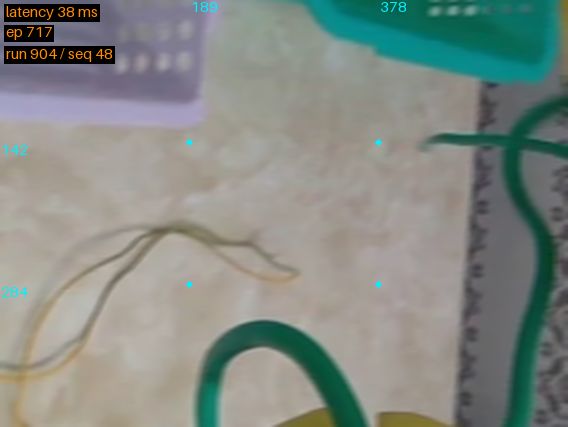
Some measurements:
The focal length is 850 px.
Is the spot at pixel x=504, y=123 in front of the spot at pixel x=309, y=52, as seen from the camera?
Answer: No.
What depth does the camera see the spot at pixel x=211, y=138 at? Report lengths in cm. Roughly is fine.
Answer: 49 centimeters.
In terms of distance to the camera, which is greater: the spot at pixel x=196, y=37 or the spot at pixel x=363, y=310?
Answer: The spot at pixel x=363, y=310.
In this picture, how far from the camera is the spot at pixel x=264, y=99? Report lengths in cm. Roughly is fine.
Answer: 52 centimeters.
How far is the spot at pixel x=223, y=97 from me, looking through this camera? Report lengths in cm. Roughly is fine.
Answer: 50 centimeters.
